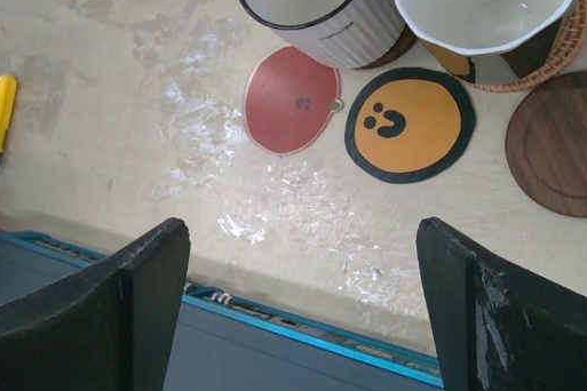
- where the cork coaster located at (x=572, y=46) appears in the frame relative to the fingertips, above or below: Above.
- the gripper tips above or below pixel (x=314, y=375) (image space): Above.
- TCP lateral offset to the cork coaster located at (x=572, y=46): 167 mm right.
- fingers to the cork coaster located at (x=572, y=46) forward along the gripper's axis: 174 mm.
